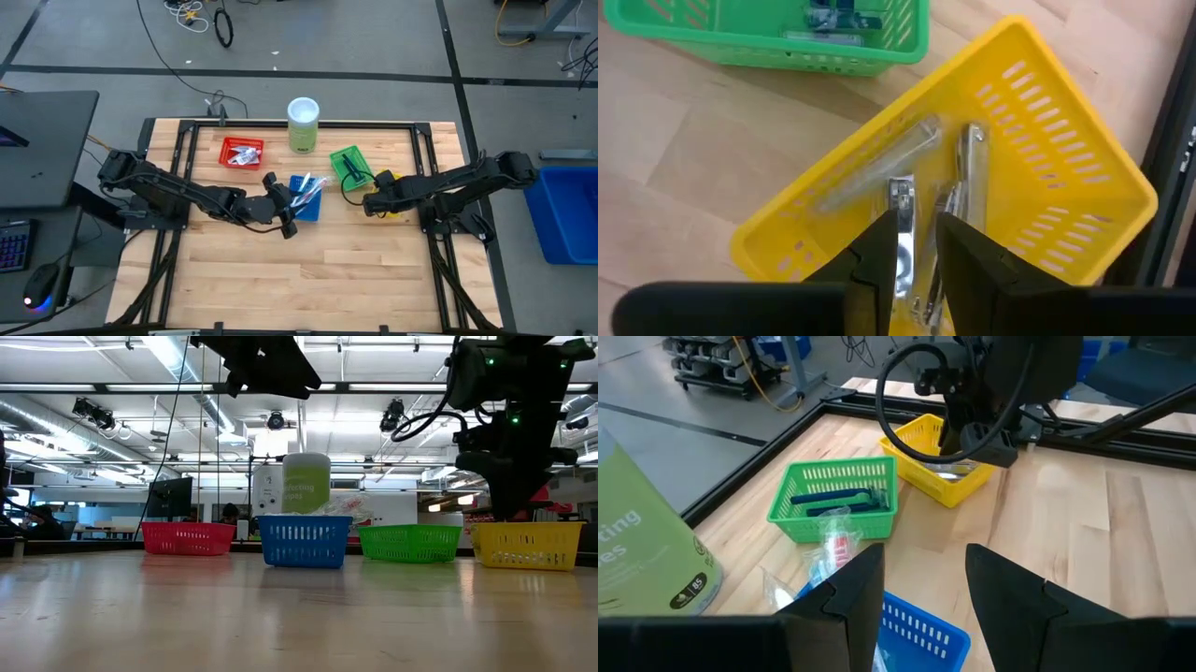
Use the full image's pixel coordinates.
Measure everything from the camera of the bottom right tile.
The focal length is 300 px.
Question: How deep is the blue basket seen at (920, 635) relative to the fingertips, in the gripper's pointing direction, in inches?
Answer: 4.8

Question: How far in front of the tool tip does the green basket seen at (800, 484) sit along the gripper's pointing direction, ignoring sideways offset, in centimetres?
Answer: 31.9

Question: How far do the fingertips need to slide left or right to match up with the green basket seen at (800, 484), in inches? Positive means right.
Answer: -6.0

